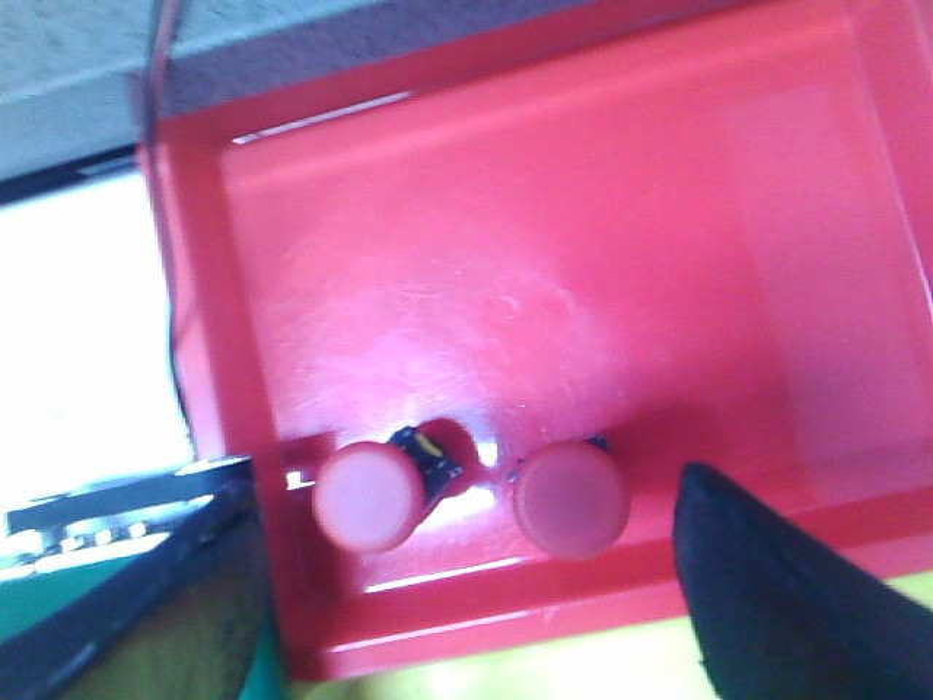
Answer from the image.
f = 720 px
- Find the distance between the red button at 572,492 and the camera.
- 9.1 inches
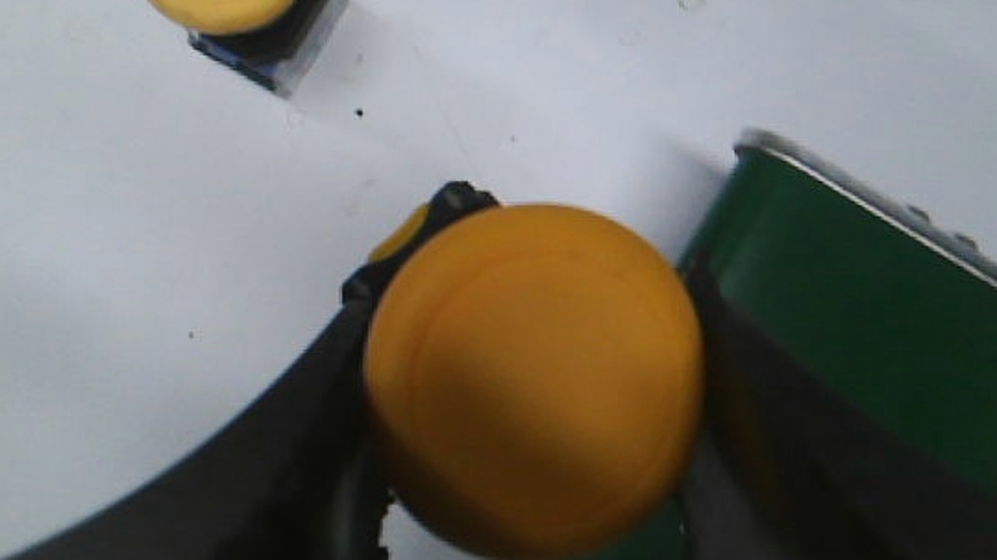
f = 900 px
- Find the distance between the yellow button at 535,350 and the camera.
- 4.0 inches
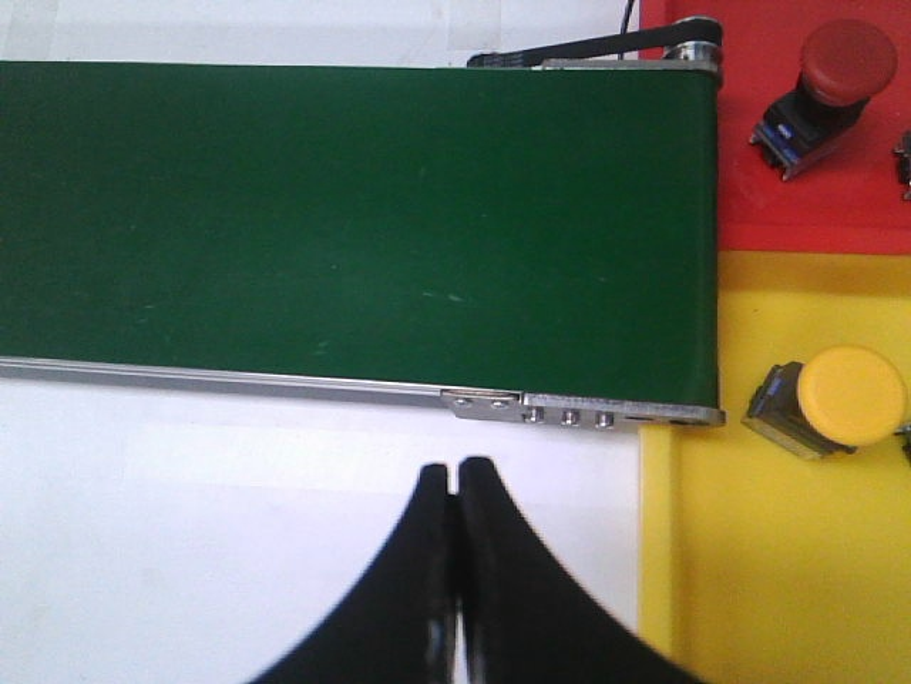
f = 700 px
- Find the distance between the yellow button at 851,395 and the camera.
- 10.3 inches
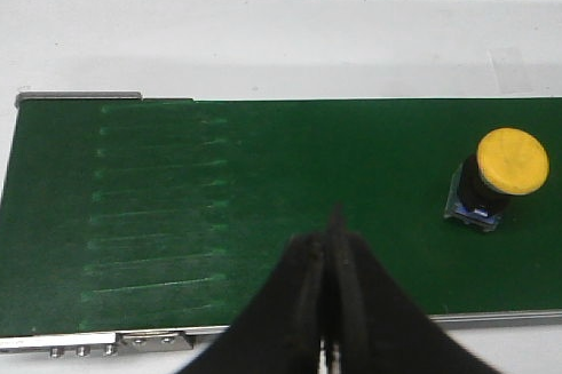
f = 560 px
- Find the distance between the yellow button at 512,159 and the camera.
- 12.1 inches
